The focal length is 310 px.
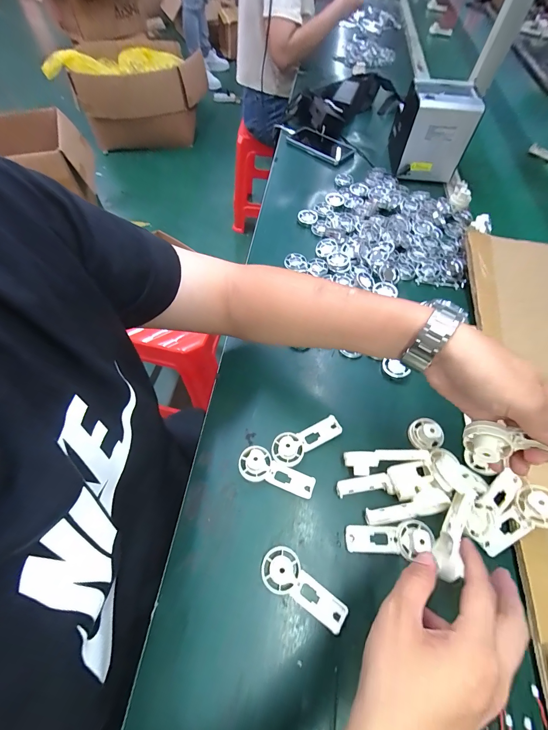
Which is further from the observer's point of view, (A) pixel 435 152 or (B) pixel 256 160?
(B) pixel 256 160

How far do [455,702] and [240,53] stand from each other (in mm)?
1643

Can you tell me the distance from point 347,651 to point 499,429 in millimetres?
252

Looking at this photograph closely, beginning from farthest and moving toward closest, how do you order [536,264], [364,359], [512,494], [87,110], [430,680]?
[87,110] → [536,264] → [364,359] → [512,494] → [430,680]

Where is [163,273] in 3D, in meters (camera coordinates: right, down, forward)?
(-0.104, -0.086, 0.291)

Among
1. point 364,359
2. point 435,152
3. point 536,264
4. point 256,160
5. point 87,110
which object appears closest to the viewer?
point 364,359

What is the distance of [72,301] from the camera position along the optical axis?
22.4cm

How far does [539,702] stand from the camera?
26.4 centimetres

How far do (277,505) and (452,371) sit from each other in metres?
0.239

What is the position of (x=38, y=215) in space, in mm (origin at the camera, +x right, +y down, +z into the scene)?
(-163, -103, 213)

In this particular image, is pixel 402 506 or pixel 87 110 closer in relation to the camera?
pixel 402 506

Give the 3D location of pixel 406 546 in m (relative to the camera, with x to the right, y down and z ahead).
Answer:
(0.143, 0.196, 0.334)

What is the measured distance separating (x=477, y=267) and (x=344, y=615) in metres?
0.533

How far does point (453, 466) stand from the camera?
1.107 ft

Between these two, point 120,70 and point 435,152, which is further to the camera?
point 120,70

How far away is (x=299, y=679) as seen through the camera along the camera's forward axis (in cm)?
28.7

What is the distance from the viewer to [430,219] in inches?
23.94

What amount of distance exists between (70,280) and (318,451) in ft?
1.034

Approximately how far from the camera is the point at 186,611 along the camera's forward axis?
314mm

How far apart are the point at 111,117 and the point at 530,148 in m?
2.292

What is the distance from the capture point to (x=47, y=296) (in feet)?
0.677

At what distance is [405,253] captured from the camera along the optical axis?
1.860 ft

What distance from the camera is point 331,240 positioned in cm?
57.0
